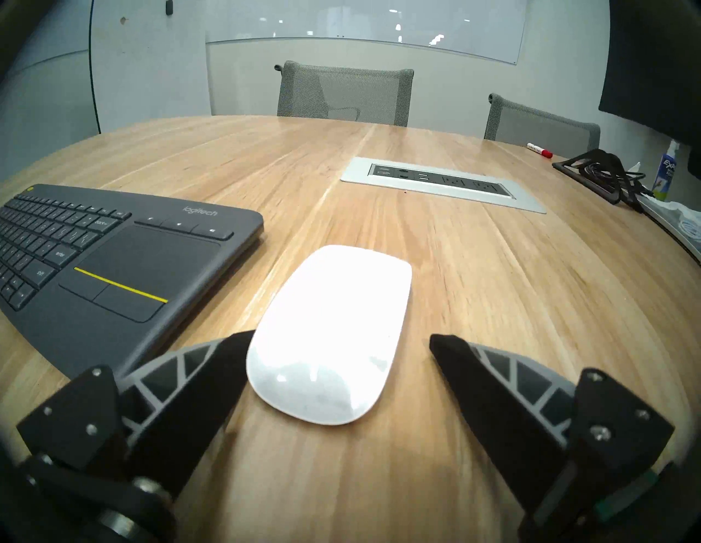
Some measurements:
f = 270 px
Q1. the mouse at pixel <329, 334> or the spot at pixel <577, 111> nearer to camera
A1. The mouse at pixel <329, 334>

Q2. Would you say the spot at pixel <135, 347> sits under 4 centimetres away from the camera?
A2. No

Q3. When you look at this photo, can you tell me which of the two, the spot at pixel <320, 358> or the spot at pixel <376, 119>, is positioned farther away from the camera that took it?
A3. The spot at pixel <376, 119>

Q4. The spot at pixel <526, 399> and the spot at pixel <119, 282>: how much farther off is the second one? No need to be exact. Say it as you would aloud.
A4. Six centimetres

